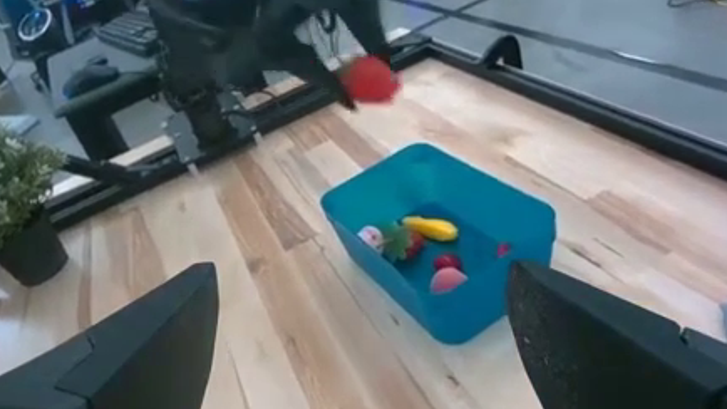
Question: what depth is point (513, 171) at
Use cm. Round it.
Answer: That's 59cm.

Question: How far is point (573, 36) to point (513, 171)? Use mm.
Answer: Straight line: 2622mm.

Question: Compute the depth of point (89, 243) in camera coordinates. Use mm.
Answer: It's about 703mm away.

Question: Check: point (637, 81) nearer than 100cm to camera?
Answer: No.

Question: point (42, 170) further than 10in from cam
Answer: Yes.

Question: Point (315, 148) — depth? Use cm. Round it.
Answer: It's 75cm away.

